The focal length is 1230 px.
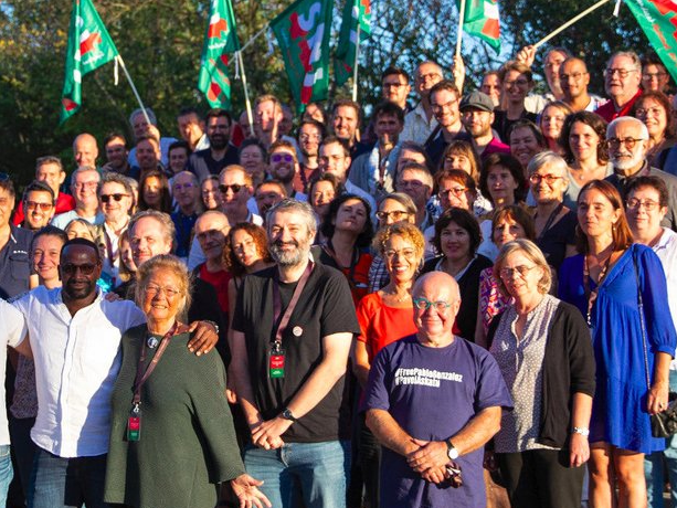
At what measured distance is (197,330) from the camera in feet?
18.0

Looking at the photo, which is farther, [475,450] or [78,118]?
[78,118]

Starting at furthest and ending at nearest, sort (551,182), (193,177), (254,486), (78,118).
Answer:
(78,118) → (193,177) → (551,182) → (254,486)

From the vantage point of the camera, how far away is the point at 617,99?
29.3 ft

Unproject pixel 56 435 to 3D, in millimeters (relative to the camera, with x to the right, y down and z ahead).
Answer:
(-1272, 822, 5473)

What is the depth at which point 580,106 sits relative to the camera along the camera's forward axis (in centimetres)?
920

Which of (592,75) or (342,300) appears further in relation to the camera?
(592,75)

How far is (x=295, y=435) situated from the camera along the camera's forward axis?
221 inches

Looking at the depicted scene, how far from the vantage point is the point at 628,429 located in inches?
236

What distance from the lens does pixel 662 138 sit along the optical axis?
839cm

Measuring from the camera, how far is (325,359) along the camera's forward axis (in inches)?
223

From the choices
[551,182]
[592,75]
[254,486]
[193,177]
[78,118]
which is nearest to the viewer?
[254,486]

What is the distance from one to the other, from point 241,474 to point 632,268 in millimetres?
2173

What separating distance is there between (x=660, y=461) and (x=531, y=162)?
173 centimetres

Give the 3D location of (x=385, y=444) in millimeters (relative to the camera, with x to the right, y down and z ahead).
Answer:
(213, 859, 5581)

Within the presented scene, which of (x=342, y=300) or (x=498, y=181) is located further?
(x=498, y=181)

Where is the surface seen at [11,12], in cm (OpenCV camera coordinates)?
(-891, -660, 3321)

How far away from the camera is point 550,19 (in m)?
19.4

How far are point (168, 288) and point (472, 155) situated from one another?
9.17 ft

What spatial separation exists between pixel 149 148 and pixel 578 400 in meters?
5.24

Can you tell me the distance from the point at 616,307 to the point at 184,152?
520 centimetres

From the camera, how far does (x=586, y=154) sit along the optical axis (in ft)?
24.3

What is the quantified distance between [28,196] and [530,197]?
10.2ft
